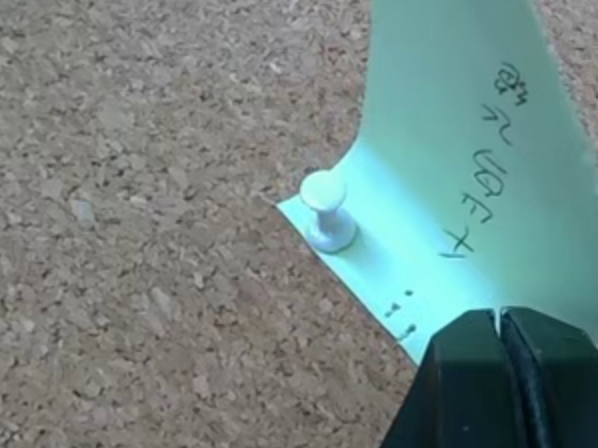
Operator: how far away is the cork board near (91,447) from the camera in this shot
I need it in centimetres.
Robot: 10.8
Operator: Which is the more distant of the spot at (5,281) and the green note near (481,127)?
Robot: spot at (5,281)
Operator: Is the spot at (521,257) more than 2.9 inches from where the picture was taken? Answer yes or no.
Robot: yes
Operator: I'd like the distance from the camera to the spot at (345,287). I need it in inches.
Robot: 4.7
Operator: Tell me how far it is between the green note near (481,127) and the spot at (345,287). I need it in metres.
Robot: 0.035
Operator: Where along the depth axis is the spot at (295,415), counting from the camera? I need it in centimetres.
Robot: 11.0
